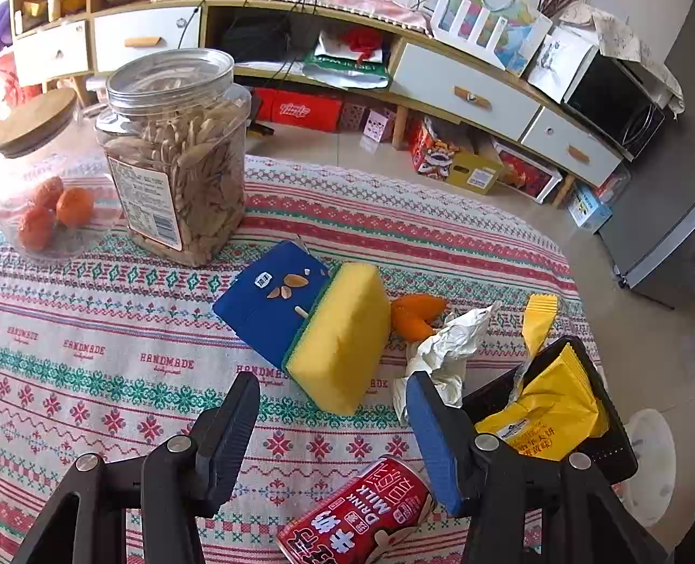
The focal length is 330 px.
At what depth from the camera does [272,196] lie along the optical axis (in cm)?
31.9

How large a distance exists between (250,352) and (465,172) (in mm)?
1007

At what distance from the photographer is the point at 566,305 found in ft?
1.241

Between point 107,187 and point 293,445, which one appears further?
point 107,187

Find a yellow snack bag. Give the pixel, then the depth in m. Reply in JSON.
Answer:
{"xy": [545, 411], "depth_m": 0.182}

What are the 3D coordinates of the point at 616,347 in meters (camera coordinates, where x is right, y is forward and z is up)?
(0.986, 0.901, -0.225)

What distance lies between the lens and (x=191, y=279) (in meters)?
0.249

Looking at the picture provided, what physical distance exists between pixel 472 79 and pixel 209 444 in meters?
1.076

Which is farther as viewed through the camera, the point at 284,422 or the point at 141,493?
the point at 284,422

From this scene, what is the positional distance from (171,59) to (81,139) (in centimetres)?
10.5

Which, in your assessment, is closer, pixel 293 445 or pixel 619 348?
pixel 293 445

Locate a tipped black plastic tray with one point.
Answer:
(610, 448)

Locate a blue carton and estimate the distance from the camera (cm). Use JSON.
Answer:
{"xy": [272, 300], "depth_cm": 23.1}

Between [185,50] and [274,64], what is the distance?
792mm

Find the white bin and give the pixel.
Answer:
(650,465)

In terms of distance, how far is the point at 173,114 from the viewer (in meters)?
0.163

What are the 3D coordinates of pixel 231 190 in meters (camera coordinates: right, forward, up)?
(-0.092, 0.249, 0.075)

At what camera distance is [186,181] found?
7.53 inches

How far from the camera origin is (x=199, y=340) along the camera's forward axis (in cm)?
22.4

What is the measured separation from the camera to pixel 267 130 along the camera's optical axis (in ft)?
2.915

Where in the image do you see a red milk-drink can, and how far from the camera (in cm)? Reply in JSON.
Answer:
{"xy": [357, 524], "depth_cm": 14.3}

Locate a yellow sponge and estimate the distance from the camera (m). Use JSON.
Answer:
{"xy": [340, 335], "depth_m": 0.195}

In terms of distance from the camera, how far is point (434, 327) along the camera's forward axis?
291 mm
